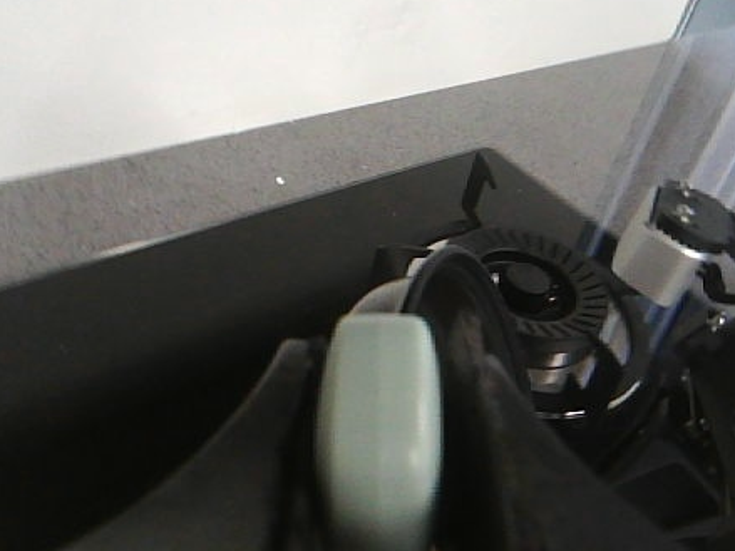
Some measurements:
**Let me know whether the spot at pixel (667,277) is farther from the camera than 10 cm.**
yes

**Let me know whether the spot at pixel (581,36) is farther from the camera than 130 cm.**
no

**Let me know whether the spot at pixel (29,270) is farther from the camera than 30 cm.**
yes

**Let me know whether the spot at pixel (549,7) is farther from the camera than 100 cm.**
no

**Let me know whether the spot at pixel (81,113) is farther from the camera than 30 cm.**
yes

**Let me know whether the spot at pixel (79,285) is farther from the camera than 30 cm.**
yes

